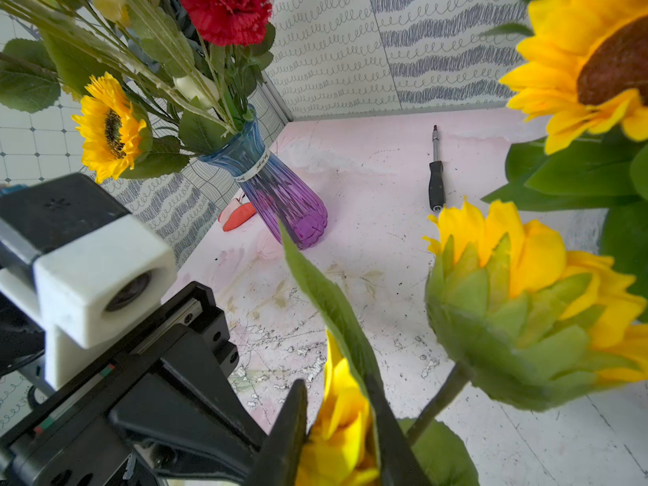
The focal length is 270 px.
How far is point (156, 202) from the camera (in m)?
0.646
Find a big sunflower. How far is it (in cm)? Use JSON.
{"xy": [622, 58], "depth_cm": 9.9}
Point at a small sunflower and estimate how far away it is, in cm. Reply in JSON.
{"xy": [125, 142], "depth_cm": 24.6}
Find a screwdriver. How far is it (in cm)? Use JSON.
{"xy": [435, 179], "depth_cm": 41.2}
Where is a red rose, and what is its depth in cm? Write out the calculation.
Location: (230, 22)
Edges: (192, 22), (267, 22)
Size in pixels = 267 − 192 = 75 px
Physical size ≈ 5.8 cm
Distance from the camera = focal length × physical size ÷ size in pixels = 270 × 5.8 ÷ 75 = 20.9 cm
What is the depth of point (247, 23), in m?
0.217
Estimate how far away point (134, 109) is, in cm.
25.0
